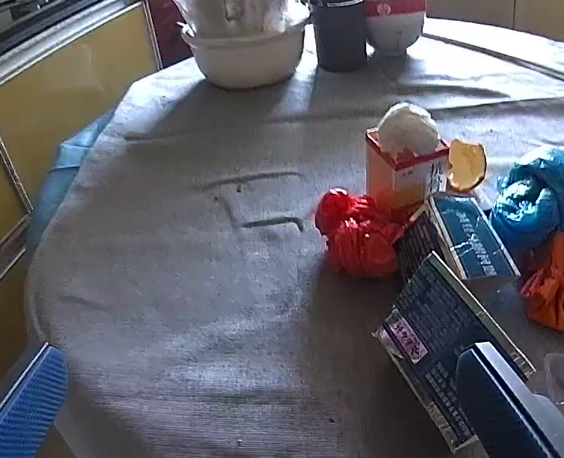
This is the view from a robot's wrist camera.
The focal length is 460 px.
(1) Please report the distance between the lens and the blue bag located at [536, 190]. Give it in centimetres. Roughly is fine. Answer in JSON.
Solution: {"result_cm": 31}
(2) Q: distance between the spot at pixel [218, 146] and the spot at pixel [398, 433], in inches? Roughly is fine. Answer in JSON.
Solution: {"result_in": 14}
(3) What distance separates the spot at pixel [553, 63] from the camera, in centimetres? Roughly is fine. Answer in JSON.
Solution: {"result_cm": 61}
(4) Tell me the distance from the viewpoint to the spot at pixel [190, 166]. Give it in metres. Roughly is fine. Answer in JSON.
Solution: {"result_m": 0.47}
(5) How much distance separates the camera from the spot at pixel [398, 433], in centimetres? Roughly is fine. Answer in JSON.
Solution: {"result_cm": 24}
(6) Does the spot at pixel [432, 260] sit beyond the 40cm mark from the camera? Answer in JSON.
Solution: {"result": false}
